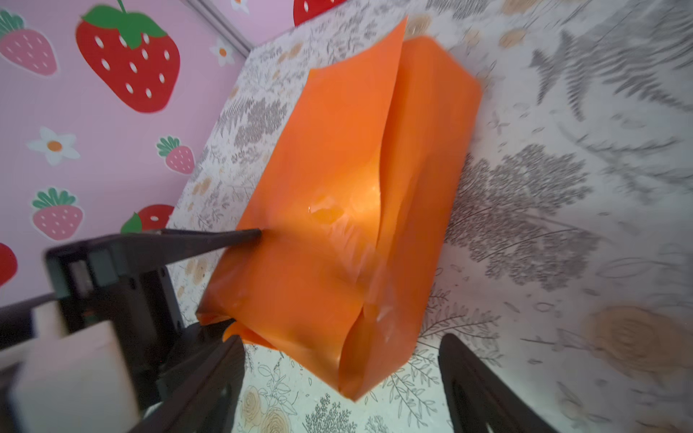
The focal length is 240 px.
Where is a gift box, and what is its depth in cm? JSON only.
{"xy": [323, 291], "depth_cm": 12.7}
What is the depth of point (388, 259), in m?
0.123
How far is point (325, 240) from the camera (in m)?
0.143
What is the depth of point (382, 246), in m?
0.124
